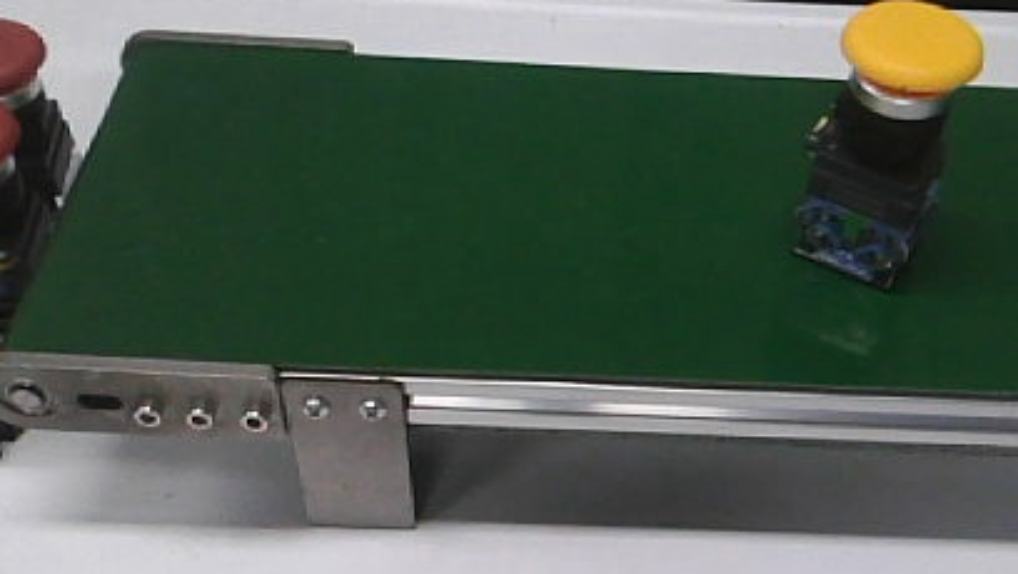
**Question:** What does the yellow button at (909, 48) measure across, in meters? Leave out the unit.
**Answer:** 0.037

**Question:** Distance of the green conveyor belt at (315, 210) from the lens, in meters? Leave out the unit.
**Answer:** 0.381

